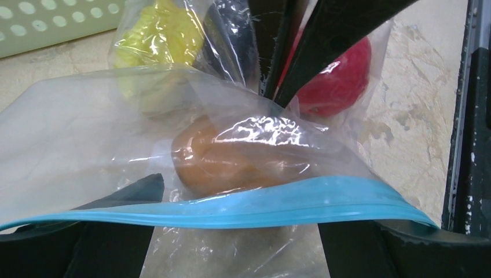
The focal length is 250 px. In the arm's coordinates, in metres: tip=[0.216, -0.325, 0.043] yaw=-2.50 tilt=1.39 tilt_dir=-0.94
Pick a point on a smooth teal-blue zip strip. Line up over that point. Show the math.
Smooth teal-blue zip strip: at (311, 207)
Where the gripper would land: (236, 181)
Offset right in the image ≈ 0.020 m
Offset up in the image ≈ -0.035 m
Image right, in the arm's axes = (cos(yaw), sin(yaw)) = (cos(-2.50), sin(-2.50)) = (-0.801, -0.598)
Image up, in the arm's axes = (-sin(yaw), cos(yaw)) = (0.598, -0.801)
Move = offset right × image right + offset up × image up = 0.020 × (-0.801, -0.598) + (-0.035) × (0.598, -0.801) = (-0.037, 0.016) m
New position = tip + move = (0.216, -0.325) + (-0.037, 0.016) = (0.179, -0.309) m
Distance to move = √((-0.037)² + 0.016²) = 0.040 m
Lined up before moving (within 0.02 m)? 0.040 ≥ 0.02, so no
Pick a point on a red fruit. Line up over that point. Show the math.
Red fruit: at (334, 89)
Where the gripper would land: (236, 181)
Offset right in the image ≈ 0.064 m
Offset up in the image ≈ 0.061 m
Image right, in the arm's axes = (cos(yaw), sin(yaw)) = (cos(-2.50), sin(-2.50)) = (-0.801, -0.598)
Image up, in the arm's axes = (-sin(yaw), cos(yaw)) = (0.598, -0.801)
Move = offset right × image right + offset up × image up = 0.064 × (-0.801, -0.598) + 0.061 × (0.598, -0.801) = (-0.015, -0.087) m
New position = tip + move = (0.216, -0.325) + (-0.015, -0.087) = (0.201, -0.412) m
Distance to move = √((-0.015)² + (-0.087)²) = 0.088 m
Lined up before moving (within 0.02 m)? 0.088 ≥ 0.02, so no
